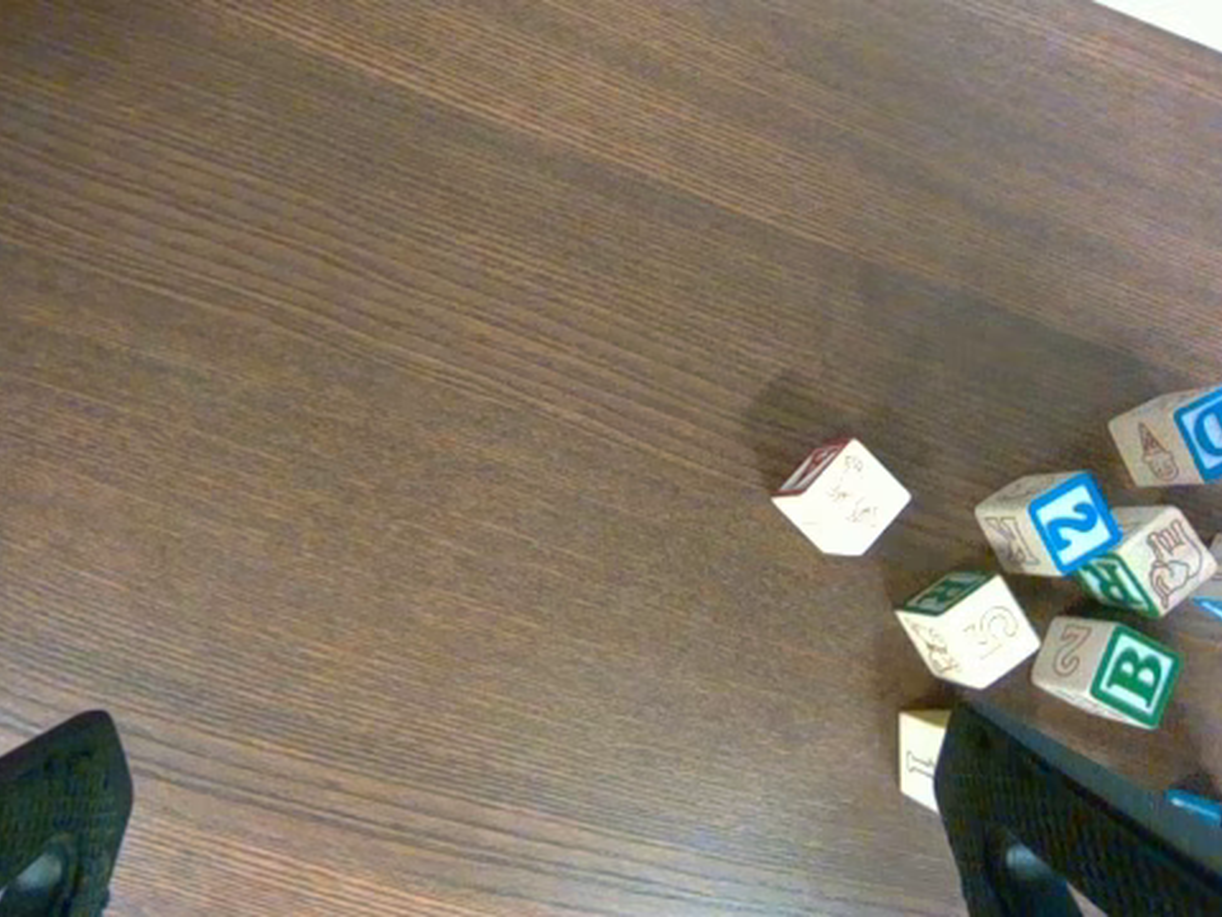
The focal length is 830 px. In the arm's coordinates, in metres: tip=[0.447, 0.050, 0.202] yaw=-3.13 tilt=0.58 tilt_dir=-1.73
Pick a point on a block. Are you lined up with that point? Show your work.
Block: at (838, 497)
Going straight down, the gripper lands at: (470, 618)
Error right in the image ≈ 0.129 m
Error up in the image ≈ 0.044 m
Image right, in the arm's axes = (cos(yaw), sin(yaw)) = (cos(-3.13), sin(-3.13)) = (-1.000, -0.012)
Image up, in the arm's axes = (-sin(yaw), cos(yaw)) = (0.012, -1.000)
Move = error right × image right + error up × image up = 0.129 × (-1.000, -0.012) + 0.044 × (0.012, -1.000) = (-0.128, -0.046) m
Target = tip + move = (0.447, 0.050) + (-0.128, -0.046) = (0.319, 0.004) m
Distance to move = √((-0.128)² + (-0.046)²) = 0.136 m
Lined up (within 0.02 m)? 0.136 ≥ 0.02, so no
